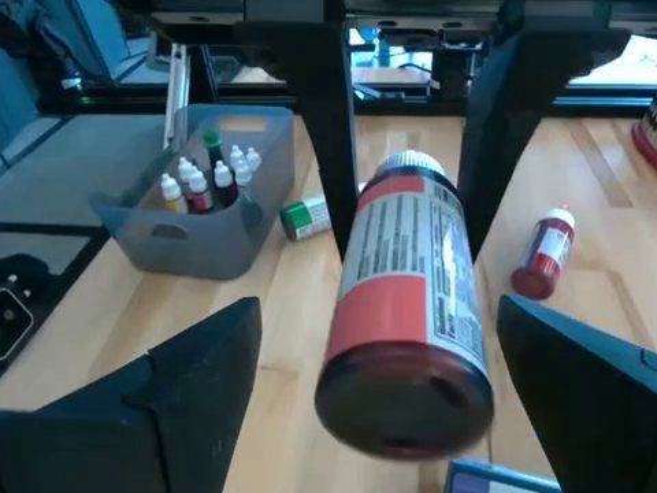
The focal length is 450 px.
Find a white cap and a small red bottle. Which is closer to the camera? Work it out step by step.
White cap: pixel (173, 193), depth ~ 45.7 cm
Small red bottle: pixel (537, 274), depth ~ 35.5 cm
Depths: 35.5 < 45.7
Closer: small red bottle
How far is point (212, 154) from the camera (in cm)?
49.3
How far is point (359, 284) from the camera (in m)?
0.097
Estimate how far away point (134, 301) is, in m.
0.396
